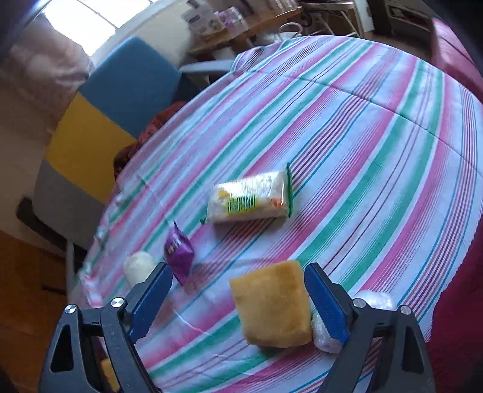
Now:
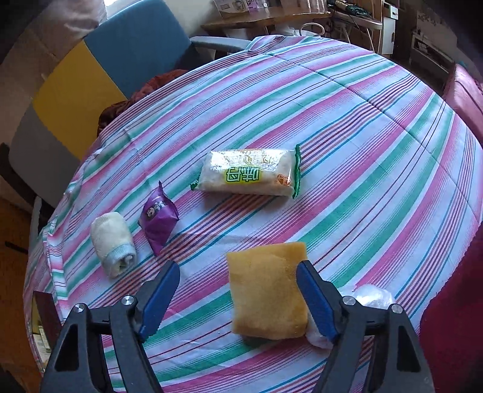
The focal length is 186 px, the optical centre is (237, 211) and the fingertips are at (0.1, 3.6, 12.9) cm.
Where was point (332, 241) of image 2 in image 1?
[332, 250]
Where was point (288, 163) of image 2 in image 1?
[280, 184]
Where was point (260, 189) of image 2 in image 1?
[259, 214]
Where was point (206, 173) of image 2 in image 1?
[211, 208]
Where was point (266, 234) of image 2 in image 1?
[271, 254]
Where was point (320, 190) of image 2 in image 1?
[316, 202]
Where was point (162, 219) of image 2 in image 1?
[181, 254]
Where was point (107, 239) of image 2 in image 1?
[139, 276]
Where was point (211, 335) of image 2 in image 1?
[235, 348]
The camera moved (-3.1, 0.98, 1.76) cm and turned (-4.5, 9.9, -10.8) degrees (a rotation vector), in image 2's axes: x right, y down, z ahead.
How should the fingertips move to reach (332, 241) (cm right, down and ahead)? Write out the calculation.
Same point in image 1: (332, 250)
Lens distortion: large, but it has little effect on this depth
Without the rotation = (332, 250) rotated by (4.5, -9.9, 10.8) degrees = (287, 246)
Parallax in x = 287 - 332 = -45 px
Pixels from centre = 287 - 237 = 50 px
Depth = (focal length * move right - pixels from centre * move ahead) / parallax = (186 * (-3.1) - 50 * 1.76) / (-45) = (-576.6 - 88) / (-45) = -664.6 / (-45) = 14.8 cm
Right of the camera ~ 8.4 cm
Down from the camera ~ 2.7 cm
Offset = (right, down, depth) - fingertips = (8.4, 2.7, 14.8) - (0.1, 3.6, 12.9) = (8.3, -0.9, 1.9) cm
Would closing now pinch that exact spot? no
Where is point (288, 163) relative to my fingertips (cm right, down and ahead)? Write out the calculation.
Same point in image 1: (280, 184)
Lens distortion: small
Without the rotation = (280, 184) rotated by (4.5, -9.9, 10.8) degrees = (253, 175)
Parallax in x = 253 - 288 = -35 px
Pixels from centre = 253 - 237 = 16 px
Depth = (focal length * move right - pixels from centre * move ahead) / parallax = (186 * (-3.1) - 16 * 1.76) / (-35) = (-576.6 - 28.16) / (-35) = -604.76 / (-35) = 17.3 cm
Right of the camera ~ 5.0 cm
Down from the camera ~ -4.7 cm
Offset = (right, down, depth) - fingertips = (5.0, -4.7, 17.3) - (0.1, 3.6, 12.9) = (4.9, -8.3, 4.4) cm
Would closing now pinch that exact spot? no
